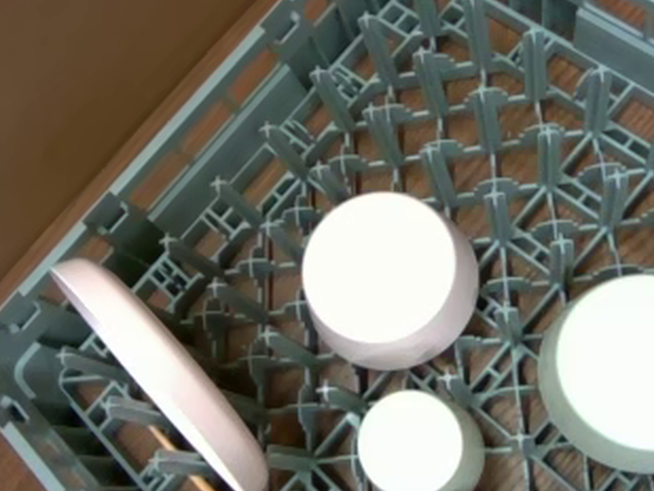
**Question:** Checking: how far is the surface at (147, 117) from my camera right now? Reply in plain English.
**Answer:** The surface at (147, 117) sits 0.640 metres from the camera.

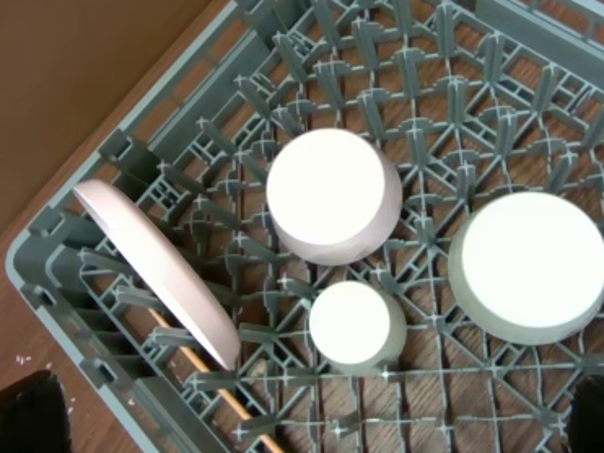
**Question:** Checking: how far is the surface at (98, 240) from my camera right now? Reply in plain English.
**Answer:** The surface at (98, 240) sits 0.549 metres from the camera.

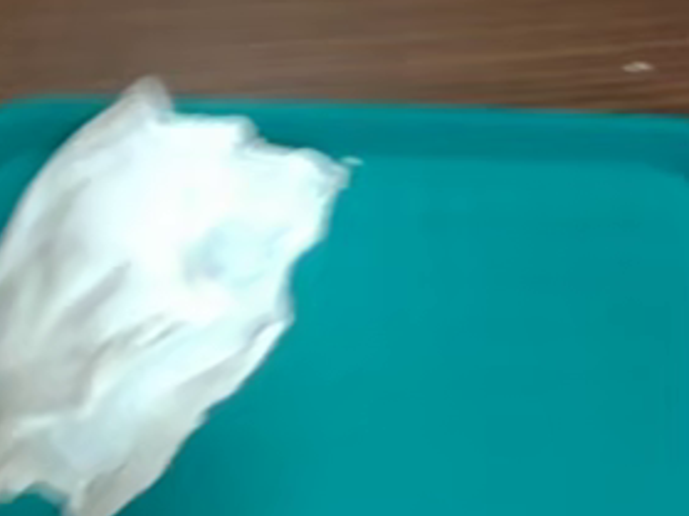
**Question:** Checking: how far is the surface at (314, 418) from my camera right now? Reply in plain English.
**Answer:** The surface at (314, 418) sits 0.269 metres from the camera.

